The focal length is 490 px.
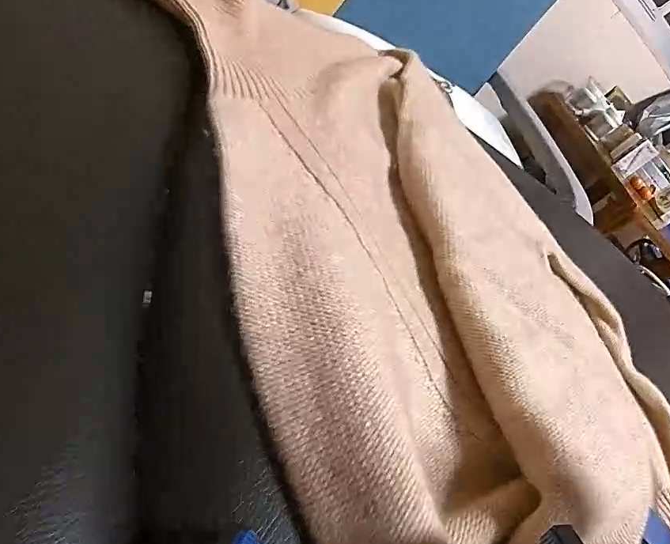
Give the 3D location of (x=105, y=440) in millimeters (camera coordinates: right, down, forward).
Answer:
(-64, 42, 117)

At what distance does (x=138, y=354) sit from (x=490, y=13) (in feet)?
3.325

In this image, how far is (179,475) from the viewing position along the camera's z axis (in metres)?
0.123

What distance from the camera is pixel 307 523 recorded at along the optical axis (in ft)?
0.438

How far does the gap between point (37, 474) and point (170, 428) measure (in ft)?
0.141

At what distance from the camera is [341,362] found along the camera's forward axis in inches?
6.30

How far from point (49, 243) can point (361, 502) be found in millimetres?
133

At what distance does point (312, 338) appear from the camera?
16.5 cm

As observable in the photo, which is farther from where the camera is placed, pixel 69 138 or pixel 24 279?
pixel 69 138

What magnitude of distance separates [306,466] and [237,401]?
30 mm

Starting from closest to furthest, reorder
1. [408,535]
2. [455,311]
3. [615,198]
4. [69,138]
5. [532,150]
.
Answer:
[408,535]
[69,138]
[455,311]
[532,150]
[615,198]

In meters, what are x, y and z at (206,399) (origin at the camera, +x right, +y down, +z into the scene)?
(-0.040, 0.038, 0.143)

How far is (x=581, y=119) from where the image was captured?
1.256 m

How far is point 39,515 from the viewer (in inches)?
3.69

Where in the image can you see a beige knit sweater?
(408, 353)

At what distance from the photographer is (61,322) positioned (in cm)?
12.9

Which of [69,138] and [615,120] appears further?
[615,120]

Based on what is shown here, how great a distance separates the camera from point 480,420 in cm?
19.0
